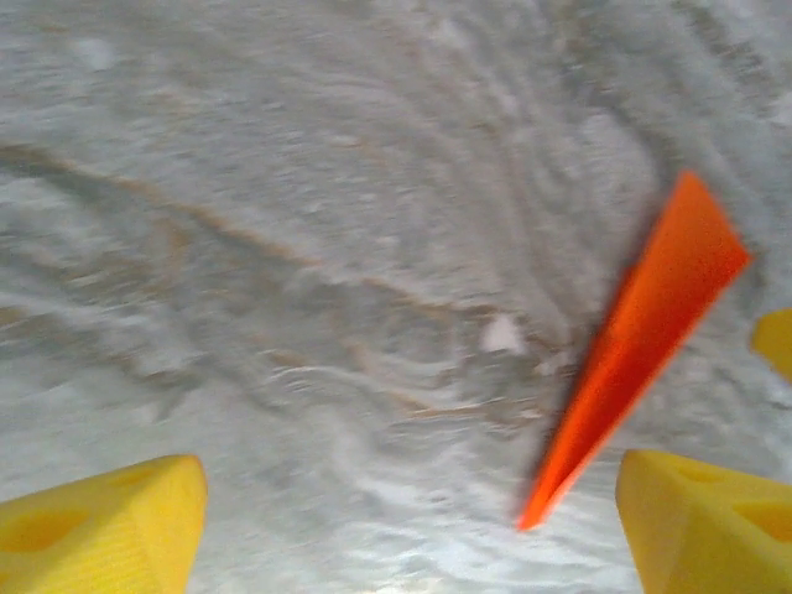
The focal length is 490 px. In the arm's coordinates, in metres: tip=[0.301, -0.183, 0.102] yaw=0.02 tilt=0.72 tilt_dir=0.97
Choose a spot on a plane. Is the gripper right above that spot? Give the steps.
Plane: pixel (631, 347)
Where the gripper would land: (296, 424)
Error right in the picture ≈ 0.165 m
Error up in the picture ≈ 0.027 m
Picture right, in the arm's axes = (cos(yaw), sin(yaw)) = (cos(0.02), sin(0.02)) = (1.000, 0.020)
Picture up, in the arm's axes = (-sin(yaw), cos(yaw)) = (-0.020, 1.000)
Move = error right × picture right + error up × picture up = 0.165 × (1.000, 0.020) + 0.027 × (-0.020, 1.000) = (0.164, 0.030) m
Target = tip + move = (0.301, -0.183) + (0.164, 0.030) = (0.465, -0.153) m
Distance to move = √(0.164² + 0.030²) = 0.167 m
Lined up (within 0.02 m)? 0.167 ≥ 0.02, so no
